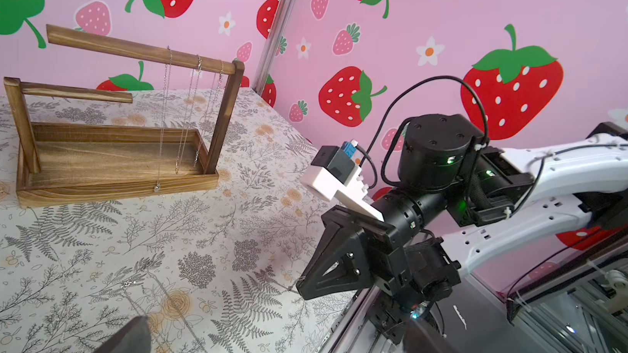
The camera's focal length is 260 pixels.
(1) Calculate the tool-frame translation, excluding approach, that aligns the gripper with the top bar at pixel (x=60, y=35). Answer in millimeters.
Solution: left 239, up 93
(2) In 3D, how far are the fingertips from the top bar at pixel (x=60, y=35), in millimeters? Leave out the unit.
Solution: 359
